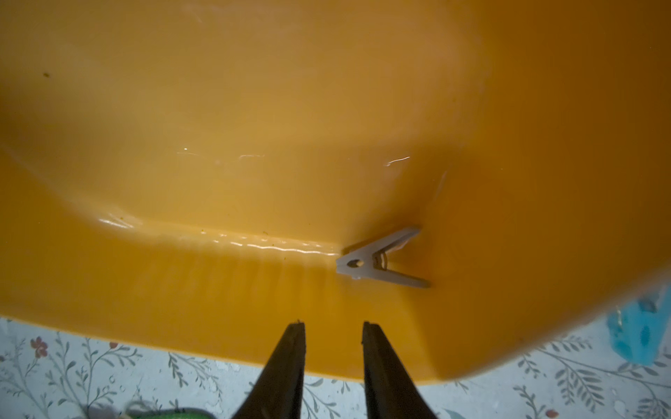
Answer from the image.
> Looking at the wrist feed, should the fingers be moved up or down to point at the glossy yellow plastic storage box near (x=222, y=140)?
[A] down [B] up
B
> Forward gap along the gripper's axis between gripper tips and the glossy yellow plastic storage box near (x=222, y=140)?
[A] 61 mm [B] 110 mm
A
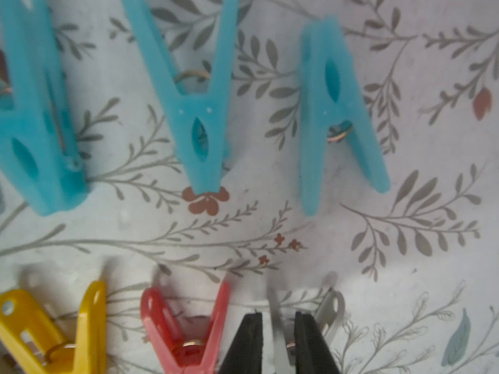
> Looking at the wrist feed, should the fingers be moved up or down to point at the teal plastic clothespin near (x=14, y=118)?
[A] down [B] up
B
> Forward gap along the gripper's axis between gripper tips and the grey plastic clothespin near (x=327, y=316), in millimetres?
11 mm
